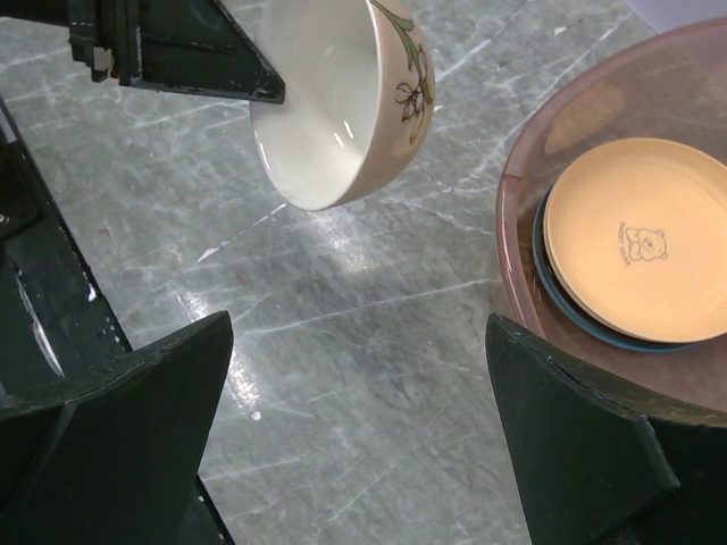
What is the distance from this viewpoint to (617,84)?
357mm

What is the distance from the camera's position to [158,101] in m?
0.541

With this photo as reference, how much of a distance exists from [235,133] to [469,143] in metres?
0.272

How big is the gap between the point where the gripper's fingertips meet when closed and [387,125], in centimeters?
8.9

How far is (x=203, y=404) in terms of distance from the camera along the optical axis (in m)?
0.126

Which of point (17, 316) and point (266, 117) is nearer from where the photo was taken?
point (266, 117)

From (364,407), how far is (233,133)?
0.344m

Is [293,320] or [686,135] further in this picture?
[686,135]

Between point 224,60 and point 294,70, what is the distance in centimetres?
3.9

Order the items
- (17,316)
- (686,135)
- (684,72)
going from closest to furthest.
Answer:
(684,72) → (17,316) → (686,135)

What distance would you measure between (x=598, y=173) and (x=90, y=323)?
1.759ft

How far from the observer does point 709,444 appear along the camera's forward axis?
5.1 cm

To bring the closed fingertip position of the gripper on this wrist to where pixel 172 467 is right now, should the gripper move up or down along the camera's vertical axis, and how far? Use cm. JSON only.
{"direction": "down", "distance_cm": 2.9}

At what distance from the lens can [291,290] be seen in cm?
46.4

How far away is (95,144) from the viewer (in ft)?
1.728

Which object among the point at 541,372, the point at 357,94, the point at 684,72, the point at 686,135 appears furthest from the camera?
the point at 686,135

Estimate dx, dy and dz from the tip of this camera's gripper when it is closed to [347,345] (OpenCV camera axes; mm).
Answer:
(-20, 57, 296)

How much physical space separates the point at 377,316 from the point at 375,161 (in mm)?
271

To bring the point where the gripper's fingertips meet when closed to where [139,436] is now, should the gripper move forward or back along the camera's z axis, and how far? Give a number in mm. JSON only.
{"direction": "back", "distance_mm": 56}

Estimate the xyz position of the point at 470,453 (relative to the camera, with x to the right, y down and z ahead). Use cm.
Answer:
(9.1, 17.0, 41.2)

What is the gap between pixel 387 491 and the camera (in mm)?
405

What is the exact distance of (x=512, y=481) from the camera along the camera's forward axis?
1.324ft

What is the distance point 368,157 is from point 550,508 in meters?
0.145

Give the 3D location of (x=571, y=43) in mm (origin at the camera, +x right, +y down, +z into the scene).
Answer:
(244, -277, 541)

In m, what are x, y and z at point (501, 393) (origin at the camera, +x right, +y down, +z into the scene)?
(0.039, 0.037, 0.134)

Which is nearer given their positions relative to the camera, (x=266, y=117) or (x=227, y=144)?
(x=266, y=117)

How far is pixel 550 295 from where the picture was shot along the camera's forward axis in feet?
1.418
